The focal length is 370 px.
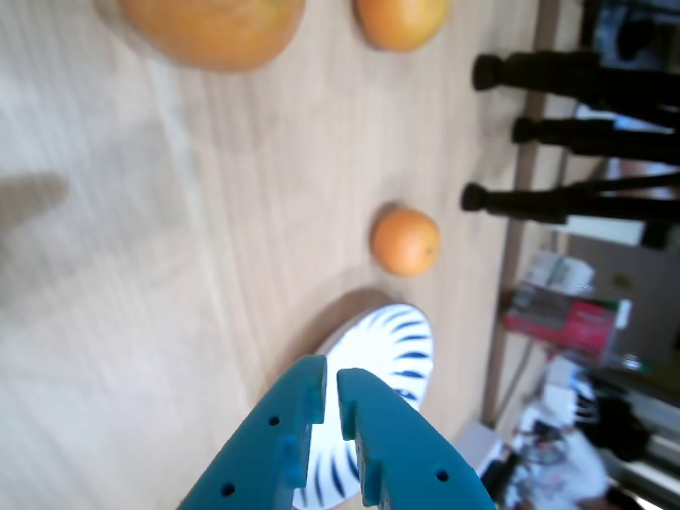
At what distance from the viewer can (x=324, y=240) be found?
0.248 meters

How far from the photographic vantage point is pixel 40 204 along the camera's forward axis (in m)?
0.134

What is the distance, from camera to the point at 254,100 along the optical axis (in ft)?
0.593

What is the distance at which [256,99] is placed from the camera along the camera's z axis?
0.595ft
